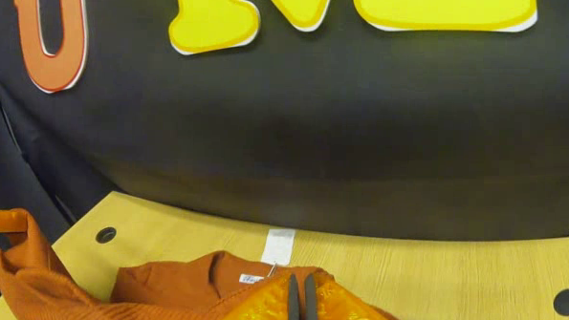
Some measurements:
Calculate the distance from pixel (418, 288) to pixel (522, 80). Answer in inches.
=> 12.9 inches
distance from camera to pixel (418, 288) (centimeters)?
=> 36.4 centimeters
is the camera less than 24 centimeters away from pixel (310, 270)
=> no
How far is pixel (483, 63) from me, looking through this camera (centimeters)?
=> 20.5 centimeters
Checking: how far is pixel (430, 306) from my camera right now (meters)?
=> 0.332 meters
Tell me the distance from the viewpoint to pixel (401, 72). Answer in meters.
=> 0.239 meters
